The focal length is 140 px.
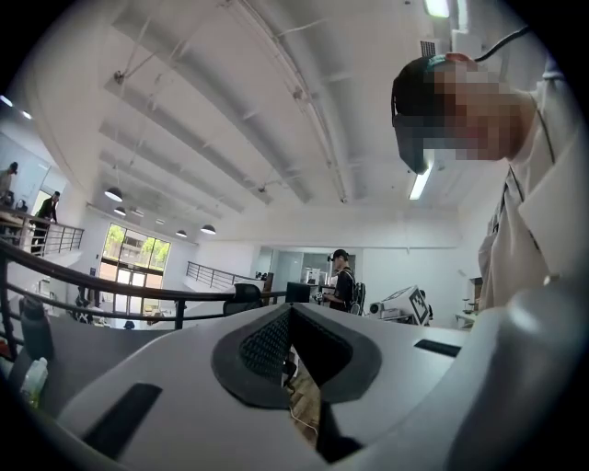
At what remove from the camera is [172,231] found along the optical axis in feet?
18.20

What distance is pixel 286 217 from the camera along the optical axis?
4454mm

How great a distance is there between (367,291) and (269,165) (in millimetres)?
3747

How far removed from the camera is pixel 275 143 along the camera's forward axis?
245.6 cm

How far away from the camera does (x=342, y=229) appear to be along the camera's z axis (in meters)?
3.52

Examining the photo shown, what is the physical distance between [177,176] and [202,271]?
422.9cm

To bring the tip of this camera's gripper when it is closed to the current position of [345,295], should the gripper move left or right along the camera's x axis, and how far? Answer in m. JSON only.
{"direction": "right", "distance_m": 0.716}

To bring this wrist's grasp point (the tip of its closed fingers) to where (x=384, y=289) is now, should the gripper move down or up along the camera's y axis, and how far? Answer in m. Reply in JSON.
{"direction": "down", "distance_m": 1.148}

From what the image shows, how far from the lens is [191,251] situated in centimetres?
638.0

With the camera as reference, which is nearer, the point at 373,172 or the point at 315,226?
the point at 373,172

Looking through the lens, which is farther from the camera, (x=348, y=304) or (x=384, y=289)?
(x=384, y=289)

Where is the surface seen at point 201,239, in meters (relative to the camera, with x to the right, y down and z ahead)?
(-4.670, 0.193, 6.407)

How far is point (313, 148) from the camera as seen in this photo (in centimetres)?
244.0

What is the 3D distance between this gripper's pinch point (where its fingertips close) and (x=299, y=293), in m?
1.80

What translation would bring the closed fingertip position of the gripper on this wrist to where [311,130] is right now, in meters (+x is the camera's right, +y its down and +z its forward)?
(0.304, -1.753, 1.792)

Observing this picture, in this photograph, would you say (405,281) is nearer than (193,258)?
Yes

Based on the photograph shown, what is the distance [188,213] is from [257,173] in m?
4.50

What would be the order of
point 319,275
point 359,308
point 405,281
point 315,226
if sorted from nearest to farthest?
point 359,308, point 405,281, point 315,226, point 319,275

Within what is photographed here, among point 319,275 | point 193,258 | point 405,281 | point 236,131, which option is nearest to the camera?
point 236,131

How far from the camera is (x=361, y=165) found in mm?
2401

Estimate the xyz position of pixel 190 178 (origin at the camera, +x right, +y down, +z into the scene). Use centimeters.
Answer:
(-323.3, -181.3, 365.0)

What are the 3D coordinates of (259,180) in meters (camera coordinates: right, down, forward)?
(-0.928, -1.602, 3.815)

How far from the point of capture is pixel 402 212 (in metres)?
2.92

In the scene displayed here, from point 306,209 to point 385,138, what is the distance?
2776 mm

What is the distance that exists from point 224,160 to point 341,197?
3.21 meters

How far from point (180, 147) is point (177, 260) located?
5.57 metres

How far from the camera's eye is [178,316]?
32.26 inches
